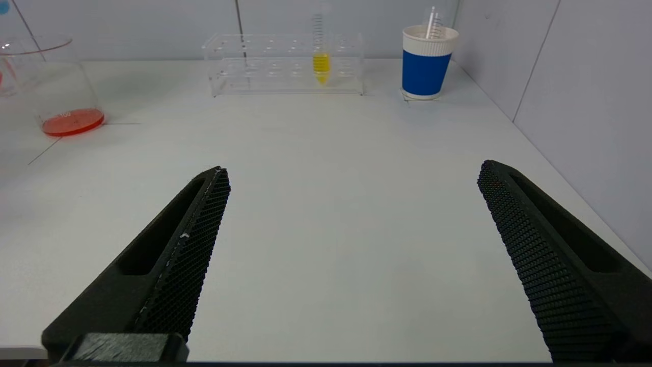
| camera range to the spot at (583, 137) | 32.6 centimetres. |
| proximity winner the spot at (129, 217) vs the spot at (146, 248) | The spot at (146, 248). |
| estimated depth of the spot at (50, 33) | 62.7 centimetres. |
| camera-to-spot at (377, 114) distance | 46.7 centimetres. |
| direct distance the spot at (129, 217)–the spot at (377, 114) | 32.7 centimetres. |
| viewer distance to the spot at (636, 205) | 27.2 centimetres. |
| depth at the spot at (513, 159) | 37.9 centimetres. |
